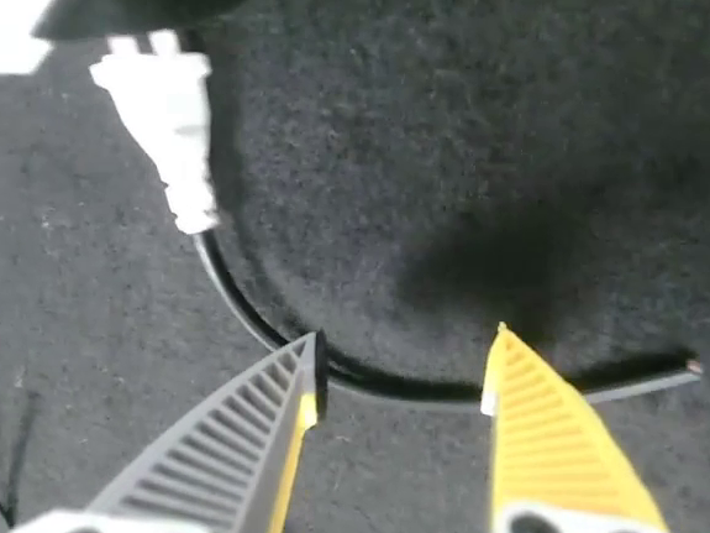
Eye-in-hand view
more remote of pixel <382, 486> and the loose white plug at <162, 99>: pixel <382, 486>
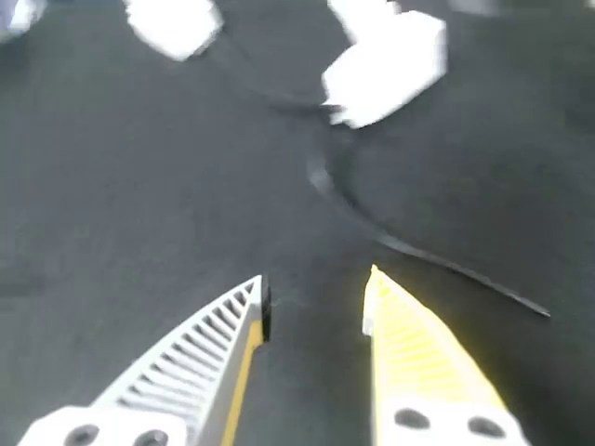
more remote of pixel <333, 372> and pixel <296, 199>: pixel <296, 199>
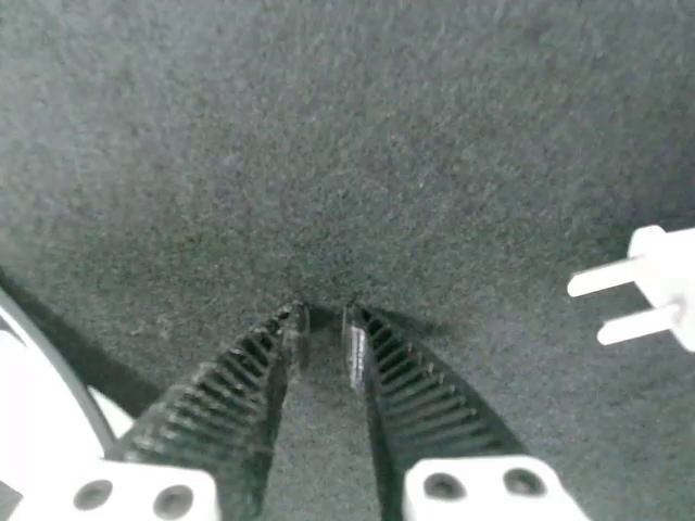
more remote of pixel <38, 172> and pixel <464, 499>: pixel <38, 172>
